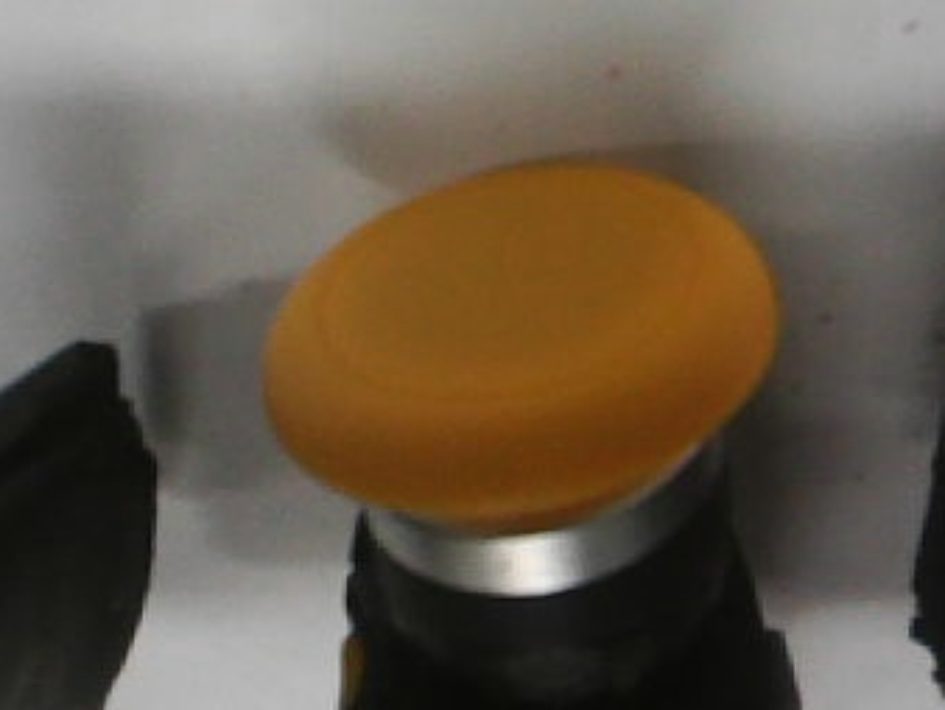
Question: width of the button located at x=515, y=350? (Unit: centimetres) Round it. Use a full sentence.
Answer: In reality, the button located at x=515, y=350 is 4 centimetres wide.

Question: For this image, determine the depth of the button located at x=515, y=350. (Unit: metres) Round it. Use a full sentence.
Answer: From the viewpoint of this photo, the button located at x=515, y=350 is 0.09 metres away.

